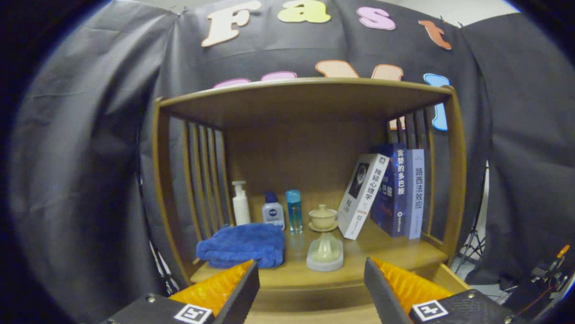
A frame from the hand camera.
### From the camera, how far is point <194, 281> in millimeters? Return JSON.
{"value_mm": 302}

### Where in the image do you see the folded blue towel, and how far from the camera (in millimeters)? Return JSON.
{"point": [243, 244], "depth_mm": 371}

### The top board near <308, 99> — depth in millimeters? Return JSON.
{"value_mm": 394}

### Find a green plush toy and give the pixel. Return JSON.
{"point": null}

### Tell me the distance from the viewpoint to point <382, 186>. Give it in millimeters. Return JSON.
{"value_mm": 515}

